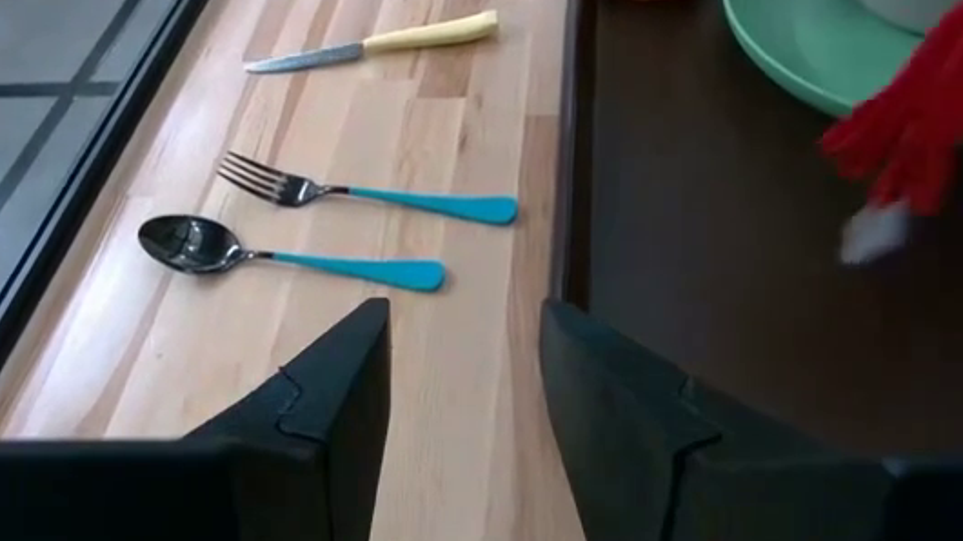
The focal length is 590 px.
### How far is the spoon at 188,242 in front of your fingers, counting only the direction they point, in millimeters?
About 253 mm, forward only.

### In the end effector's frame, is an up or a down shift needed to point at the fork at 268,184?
In the gripper frame, the vertical direction toward the fork at 268,184 is down.

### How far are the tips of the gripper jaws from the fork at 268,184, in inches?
Looks like 12.9 in.

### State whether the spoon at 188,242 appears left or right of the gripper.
Pretty sure it's left.

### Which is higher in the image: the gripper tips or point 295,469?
In the image, the gripper tips appear higher than point 295,469.

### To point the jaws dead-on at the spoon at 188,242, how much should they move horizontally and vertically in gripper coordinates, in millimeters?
It's 159 mm to the left and 80 mm down in the gripper's frame.

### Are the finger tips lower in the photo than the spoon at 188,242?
Yes.

